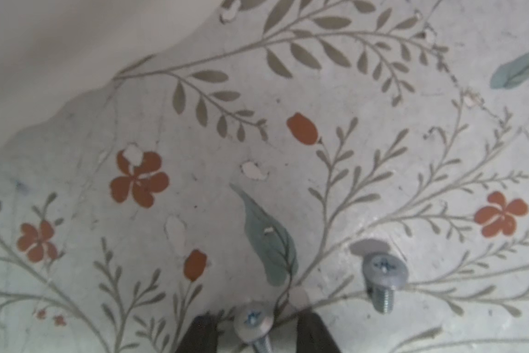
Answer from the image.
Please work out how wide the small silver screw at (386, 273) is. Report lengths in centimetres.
Roughly 1.2cm.

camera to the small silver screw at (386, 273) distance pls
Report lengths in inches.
Roughly 3.6in.

